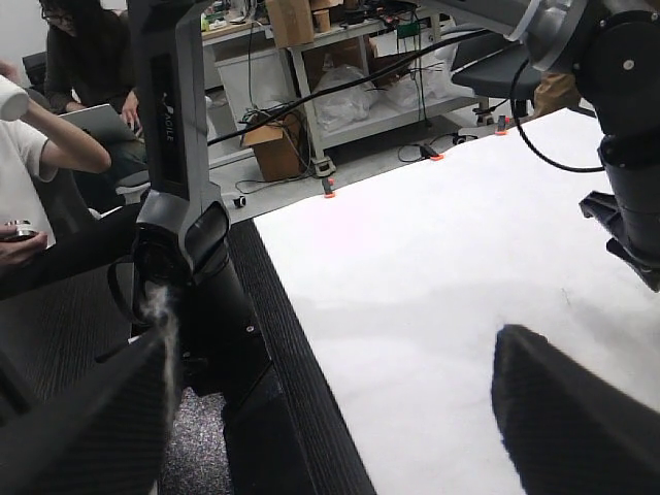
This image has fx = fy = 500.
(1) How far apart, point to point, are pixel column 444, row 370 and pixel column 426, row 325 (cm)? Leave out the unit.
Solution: 6.7
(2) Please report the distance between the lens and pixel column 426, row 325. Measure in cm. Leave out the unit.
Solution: 55.1
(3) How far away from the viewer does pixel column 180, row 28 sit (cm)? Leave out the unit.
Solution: 39.5
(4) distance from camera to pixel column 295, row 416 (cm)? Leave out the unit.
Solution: 46.7
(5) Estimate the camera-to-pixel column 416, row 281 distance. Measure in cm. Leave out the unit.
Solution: 62.1
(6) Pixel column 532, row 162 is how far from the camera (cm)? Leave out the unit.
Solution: 83.0
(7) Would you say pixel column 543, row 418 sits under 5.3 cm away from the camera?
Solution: Nope.
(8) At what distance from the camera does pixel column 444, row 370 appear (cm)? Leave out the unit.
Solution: 49.1
